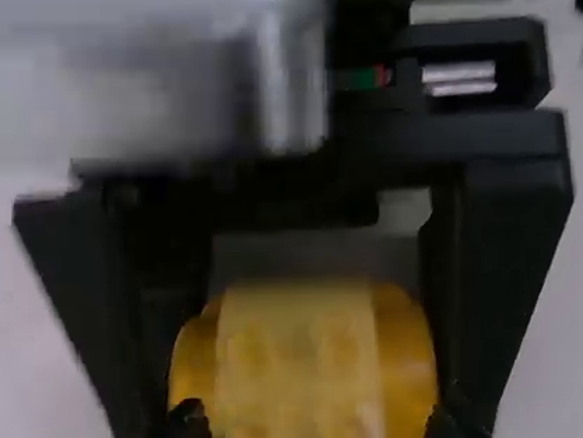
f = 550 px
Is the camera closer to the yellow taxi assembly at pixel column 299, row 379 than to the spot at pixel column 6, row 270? Yes.
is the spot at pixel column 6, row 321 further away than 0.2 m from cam No.
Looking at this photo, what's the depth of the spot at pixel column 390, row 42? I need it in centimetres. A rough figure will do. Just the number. 10
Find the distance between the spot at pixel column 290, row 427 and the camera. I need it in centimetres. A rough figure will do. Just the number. 10
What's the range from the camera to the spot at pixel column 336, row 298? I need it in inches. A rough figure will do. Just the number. 4
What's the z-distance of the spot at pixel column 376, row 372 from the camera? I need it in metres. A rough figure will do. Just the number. 0.10
